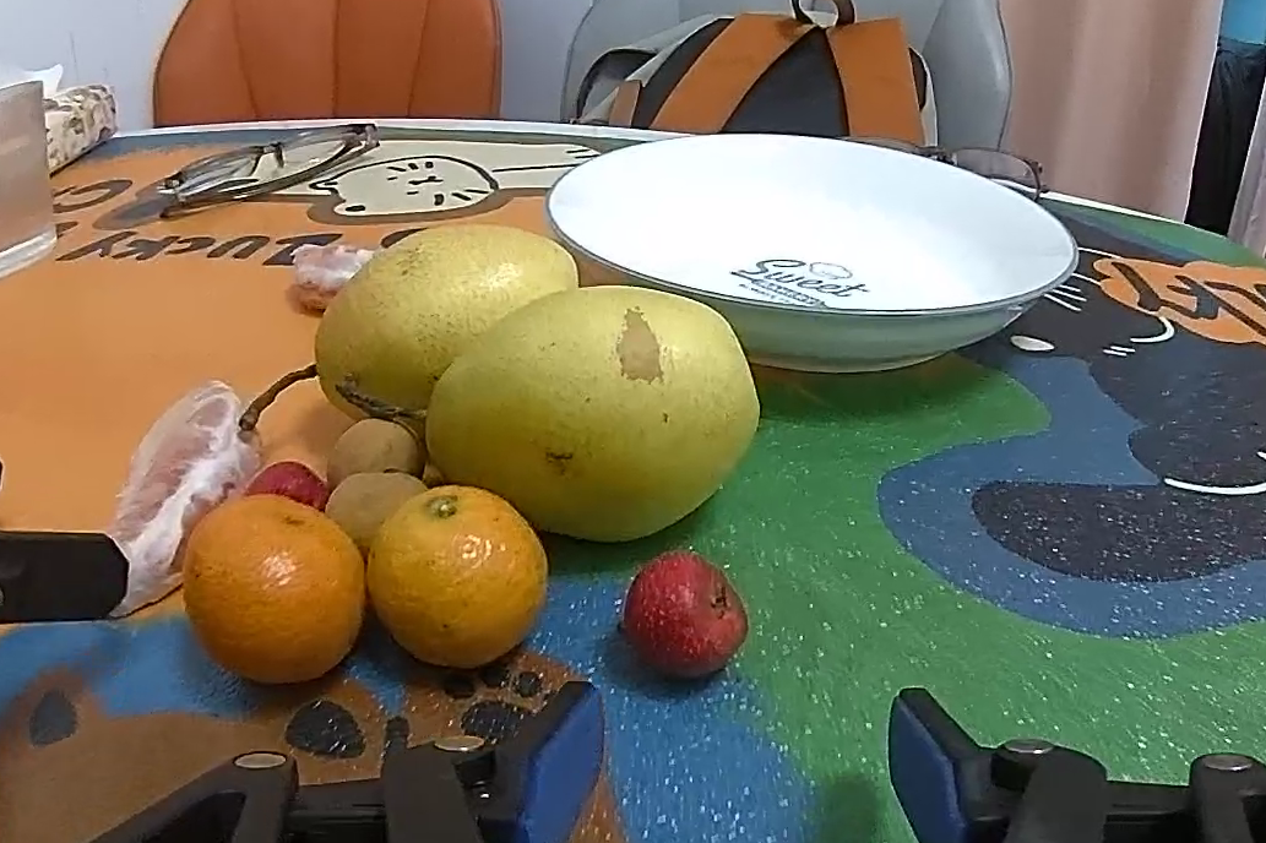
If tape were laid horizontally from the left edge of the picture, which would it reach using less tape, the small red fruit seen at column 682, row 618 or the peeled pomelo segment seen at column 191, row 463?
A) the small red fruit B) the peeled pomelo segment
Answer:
B)
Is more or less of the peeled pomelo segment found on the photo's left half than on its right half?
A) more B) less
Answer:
A)
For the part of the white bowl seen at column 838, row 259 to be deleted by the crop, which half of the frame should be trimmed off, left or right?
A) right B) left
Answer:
A)
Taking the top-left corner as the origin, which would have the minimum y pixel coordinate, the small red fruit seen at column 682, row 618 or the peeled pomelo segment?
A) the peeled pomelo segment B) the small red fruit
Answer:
A)
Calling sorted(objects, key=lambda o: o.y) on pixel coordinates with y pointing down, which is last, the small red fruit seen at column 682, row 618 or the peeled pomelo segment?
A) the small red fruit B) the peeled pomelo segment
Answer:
A)
